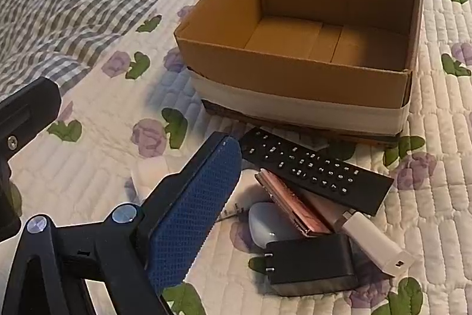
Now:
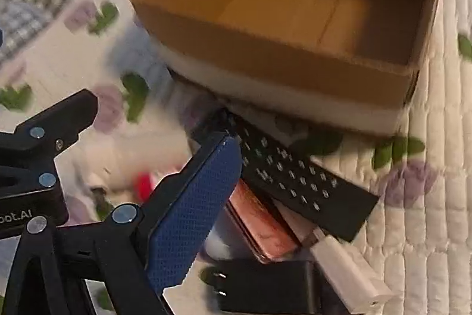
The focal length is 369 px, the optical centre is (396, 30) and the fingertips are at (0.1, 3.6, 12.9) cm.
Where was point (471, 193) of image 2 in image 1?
[467, 170]
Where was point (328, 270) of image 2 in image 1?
[359, 238]
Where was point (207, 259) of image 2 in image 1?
[253, 249]
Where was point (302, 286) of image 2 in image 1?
[339, 253]
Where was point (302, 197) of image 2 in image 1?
[332, 185]
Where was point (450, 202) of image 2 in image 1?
[451, 179]
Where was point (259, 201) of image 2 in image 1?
[296, 194]
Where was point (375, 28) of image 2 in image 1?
[373, 57]
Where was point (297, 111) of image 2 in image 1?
[316, 123]
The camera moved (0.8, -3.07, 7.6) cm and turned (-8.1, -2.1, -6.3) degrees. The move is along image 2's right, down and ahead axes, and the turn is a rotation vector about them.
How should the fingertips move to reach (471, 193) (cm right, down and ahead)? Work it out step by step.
In image 1: (467, 170)
Lens distortion: noticeable, but triangulation still works here
With the camera's turn undone = (467, 170) rotated by (8.1, 2.1, 6.3) degrees = (465, 121)
Parallax in y = 121 - 193 = -72 px
Pixels from centre = 121 - 30 = 91 px
Depth = (focal length · move down - pixels from centre · move ahead) / parallax = (369 · (-3.07) - 91 · 7.6) / (-72) = (-1132.83 - 691.6) / (-72) = -1824.43 / (-72) = 25.3 cm
Right of the camera ≈ 5.7 cm
Down from the camera ≈ 12.2 cm
Offset = (right, down, depth) - fingertips = (5.7, 12.2, 25.3) - (0.1, 3.6, 12.9) = (5.6, 8.6, 12.4) cm
Between the fingers? no
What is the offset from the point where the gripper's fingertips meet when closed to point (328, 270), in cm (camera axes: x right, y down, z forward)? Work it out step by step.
In image 1: (359, 238)
Lens distortion: too large to triangulate
Depth by eye ≈ 19.0 cm
Right of the camera ≈ -4.2 cm
Down from the camera ≈ 14.9 cm
Offset = (right, down, depth) - fingertips = (-4.2, 14.9, 19.0) - (0.1, 3.6, 12.9) = (-4.3, 11.3, 6.1) cm
Between the fingers? no
